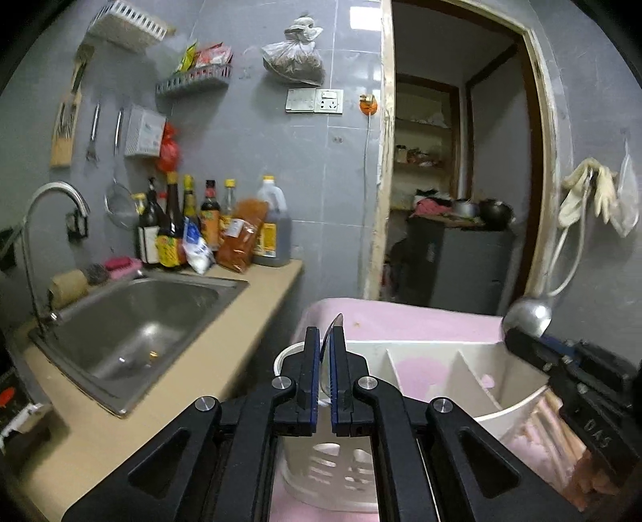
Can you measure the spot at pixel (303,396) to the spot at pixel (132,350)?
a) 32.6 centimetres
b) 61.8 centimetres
b) 61.8 centimetres

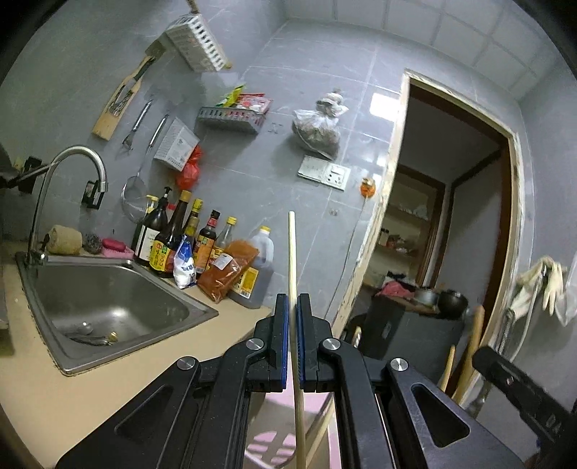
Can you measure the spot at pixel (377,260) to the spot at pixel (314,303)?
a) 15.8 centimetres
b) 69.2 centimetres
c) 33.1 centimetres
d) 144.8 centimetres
d) 144.8 centimetres

